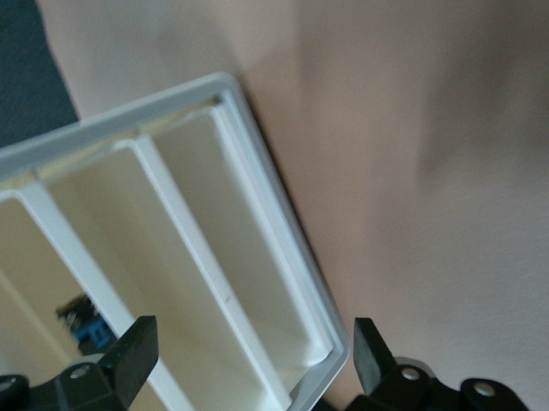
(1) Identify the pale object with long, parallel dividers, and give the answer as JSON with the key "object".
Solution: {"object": "compartment tray"}
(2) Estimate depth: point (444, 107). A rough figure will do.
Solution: roughly 17cm
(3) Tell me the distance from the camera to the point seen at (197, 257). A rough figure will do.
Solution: roughly 24cm
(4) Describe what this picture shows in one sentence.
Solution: A pale plastic tray with divided compartments, one holding a small blue and black object, sits on a light surface with black gripper fingers at the bottom edge.
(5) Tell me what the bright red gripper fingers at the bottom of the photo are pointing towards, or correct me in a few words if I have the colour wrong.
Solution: The gripper fingers are black, not red.
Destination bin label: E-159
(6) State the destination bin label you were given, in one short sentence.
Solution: The destination bin label is E-159.
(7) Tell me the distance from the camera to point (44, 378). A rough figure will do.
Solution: roughly 23cm
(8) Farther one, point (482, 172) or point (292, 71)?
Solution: point (292, 71)
